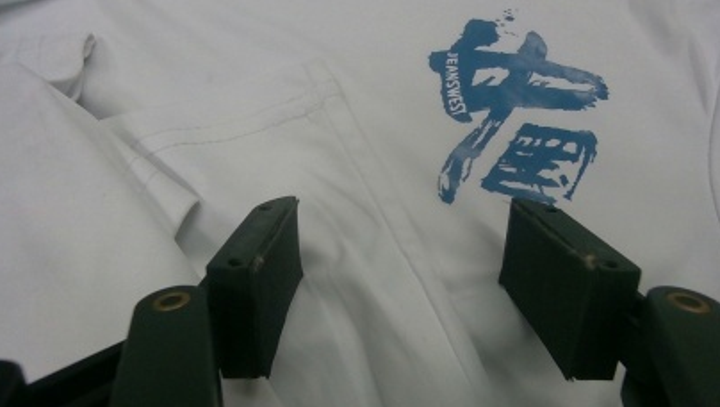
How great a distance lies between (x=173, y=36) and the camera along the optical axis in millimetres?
160

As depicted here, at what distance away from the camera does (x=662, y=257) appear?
11.9 cm

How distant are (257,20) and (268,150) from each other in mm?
64

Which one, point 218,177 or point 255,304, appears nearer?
point 255,304

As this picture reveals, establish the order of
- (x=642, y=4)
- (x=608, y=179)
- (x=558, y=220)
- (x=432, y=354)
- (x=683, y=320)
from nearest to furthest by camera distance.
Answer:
(x=683, y=320), (x=558, y=220), (x=432, y=354), (x=608, y=179), (x=642, y=4)

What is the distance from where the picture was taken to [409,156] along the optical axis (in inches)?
5.36

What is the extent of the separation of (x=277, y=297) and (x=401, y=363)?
0.047 m

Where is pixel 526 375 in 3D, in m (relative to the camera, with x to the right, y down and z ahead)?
(0.043, 0.044, 0.098)

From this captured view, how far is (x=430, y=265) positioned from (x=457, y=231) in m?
0.015

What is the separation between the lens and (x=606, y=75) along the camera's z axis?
5.90 inches

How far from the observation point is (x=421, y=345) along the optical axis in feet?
0.354

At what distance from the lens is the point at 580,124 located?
5.51 inches

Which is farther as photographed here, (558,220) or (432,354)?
(432,354)

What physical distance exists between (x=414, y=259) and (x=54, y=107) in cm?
14.0

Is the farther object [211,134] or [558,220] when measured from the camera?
[211,134]

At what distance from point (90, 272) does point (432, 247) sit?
0.312 feet

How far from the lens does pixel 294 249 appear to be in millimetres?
92

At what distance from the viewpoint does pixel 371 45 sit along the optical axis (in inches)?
6.18

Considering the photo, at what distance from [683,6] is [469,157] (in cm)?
12.6

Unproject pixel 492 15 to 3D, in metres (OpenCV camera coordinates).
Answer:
(0.057, -0.081, 0.163)

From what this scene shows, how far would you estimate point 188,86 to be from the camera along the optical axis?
151 millimetres

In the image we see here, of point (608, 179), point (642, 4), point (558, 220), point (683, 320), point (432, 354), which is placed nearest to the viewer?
point (683, 320)

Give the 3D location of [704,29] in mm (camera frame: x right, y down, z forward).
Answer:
(143, -72, 157)
